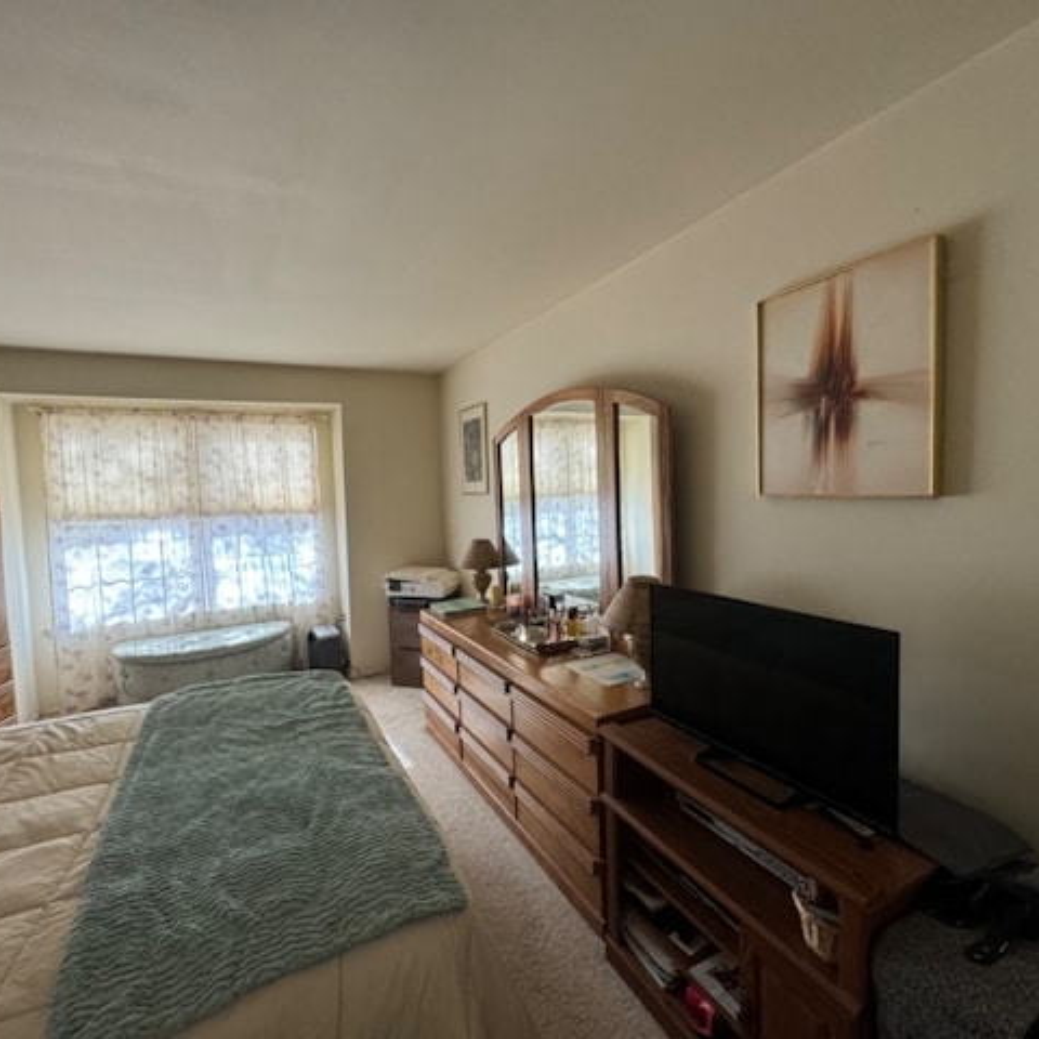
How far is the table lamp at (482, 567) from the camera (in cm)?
339.8
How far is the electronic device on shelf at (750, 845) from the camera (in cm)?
136.8
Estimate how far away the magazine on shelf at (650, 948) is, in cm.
161.2
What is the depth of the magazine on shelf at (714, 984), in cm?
142.8
